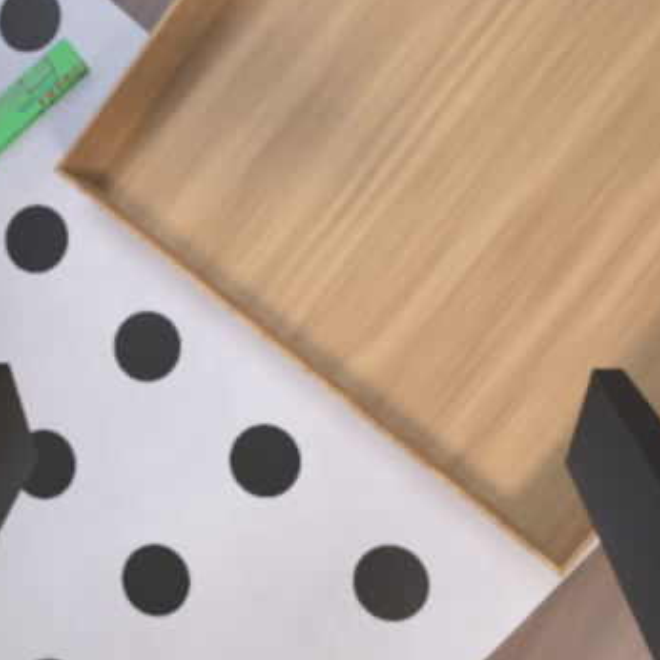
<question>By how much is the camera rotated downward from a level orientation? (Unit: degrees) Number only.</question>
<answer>83</answer>
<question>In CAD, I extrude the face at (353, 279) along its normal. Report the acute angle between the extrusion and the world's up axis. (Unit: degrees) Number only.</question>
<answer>0</answer>
